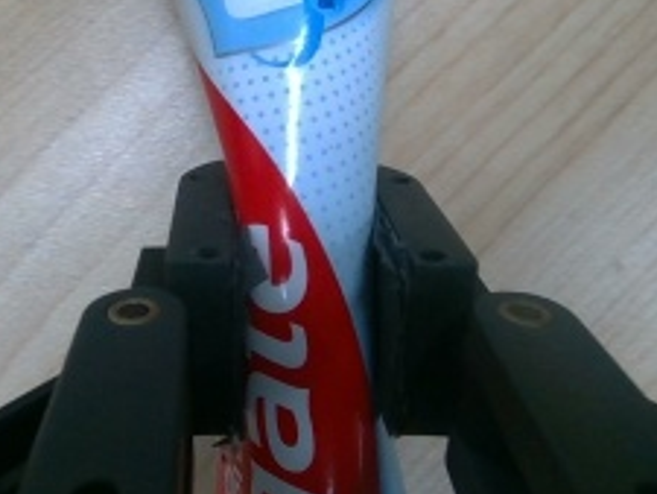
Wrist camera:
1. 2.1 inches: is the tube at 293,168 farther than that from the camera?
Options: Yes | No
Yes
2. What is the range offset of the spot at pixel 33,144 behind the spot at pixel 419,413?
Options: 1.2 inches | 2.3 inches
1.2 inches
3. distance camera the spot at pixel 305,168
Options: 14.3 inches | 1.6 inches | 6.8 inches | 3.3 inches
3.3 inches
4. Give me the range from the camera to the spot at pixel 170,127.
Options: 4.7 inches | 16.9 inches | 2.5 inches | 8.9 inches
4.7 inches
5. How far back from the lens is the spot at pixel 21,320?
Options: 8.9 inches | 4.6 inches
4.6 inches
